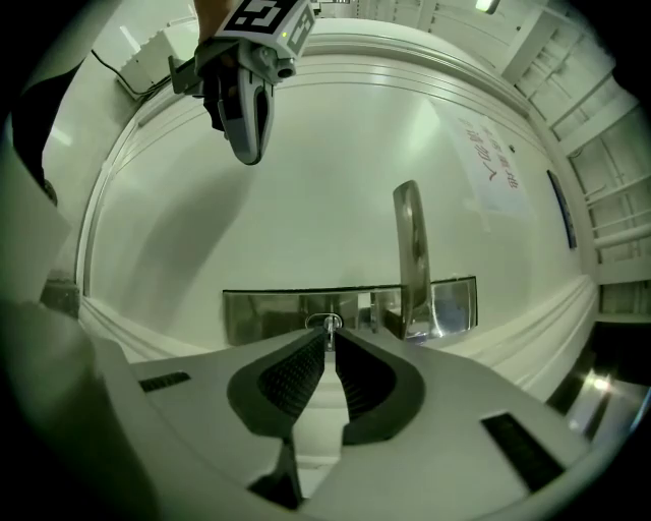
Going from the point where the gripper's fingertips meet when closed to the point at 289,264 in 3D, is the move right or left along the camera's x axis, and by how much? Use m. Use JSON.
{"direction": "left", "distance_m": 0.038}

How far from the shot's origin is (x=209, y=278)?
181 millimetres

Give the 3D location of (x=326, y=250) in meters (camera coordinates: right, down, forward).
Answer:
(-0.001, -0.007, 0.181)

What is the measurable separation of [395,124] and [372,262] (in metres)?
0.250

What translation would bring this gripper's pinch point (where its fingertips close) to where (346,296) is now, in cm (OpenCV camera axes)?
(2.8, -0.9, 5.8)

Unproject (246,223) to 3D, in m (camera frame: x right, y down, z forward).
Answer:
(-0.108, -0.045, 0.191)

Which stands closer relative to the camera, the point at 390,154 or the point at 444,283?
the point at 444,283

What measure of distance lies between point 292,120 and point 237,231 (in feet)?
0.717

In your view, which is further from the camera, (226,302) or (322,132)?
(322,132)

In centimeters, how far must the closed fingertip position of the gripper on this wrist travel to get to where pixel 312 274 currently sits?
7.8

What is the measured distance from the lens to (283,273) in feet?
0.586

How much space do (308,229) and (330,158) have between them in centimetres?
11.4

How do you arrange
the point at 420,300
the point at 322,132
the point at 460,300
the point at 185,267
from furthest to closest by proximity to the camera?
the point at 322,132 > the point at 185,267 > the point at 460,300 > the point at 420,300

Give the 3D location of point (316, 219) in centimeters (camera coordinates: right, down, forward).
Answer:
(-1.2, -4.7, 18.7)

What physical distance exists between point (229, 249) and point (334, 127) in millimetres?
250

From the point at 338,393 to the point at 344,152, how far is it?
0.991 ft

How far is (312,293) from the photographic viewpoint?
168 millimetres

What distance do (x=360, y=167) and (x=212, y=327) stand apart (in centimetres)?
30.2

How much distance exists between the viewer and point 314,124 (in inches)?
8.38

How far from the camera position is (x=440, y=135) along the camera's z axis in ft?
0.659

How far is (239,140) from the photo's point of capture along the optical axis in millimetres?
120

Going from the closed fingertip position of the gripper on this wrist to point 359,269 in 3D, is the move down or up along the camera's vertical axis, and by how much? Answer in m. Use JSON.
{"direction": "up", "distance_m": 0.039}

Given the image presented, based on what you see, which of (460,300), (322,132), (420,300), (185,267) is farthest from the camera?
(322,132)

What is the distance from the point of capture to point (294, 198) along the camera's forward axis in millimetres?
193

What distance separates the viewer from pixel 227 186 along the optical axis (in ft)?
0.665

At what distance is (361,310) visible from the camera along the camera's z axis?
0.160m

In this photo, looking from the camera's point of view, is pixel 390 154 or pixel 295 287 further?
pixel 390 154
